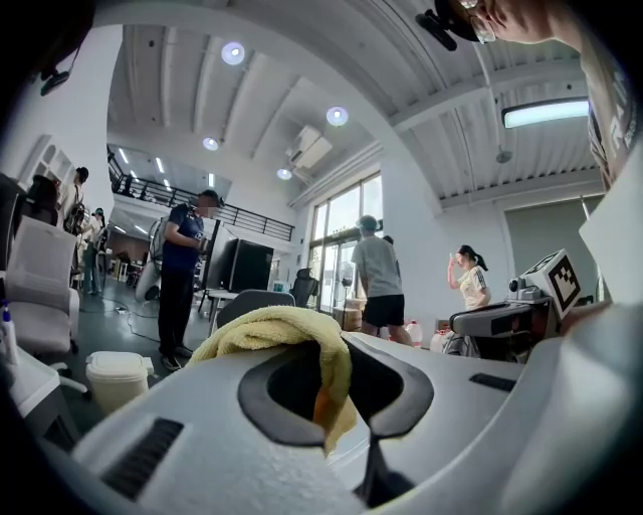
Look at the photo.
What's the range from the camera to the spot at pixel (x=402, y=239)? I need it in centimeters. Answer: 301 centimeters
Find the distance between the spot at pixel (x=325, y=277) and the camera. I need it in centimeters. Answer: 525 centimeters
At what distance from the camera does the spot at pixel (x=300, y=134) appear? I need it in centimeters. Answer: 396 centimeters
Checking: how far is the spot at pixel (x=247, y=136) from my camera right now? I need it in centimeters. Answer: 472 centimeters
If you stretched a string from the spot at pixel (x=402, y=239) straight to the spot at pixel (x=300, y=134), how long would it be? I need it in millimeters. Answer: 4314 millimeters
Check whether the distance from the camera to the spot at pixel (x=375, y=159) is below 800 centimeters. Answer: yep
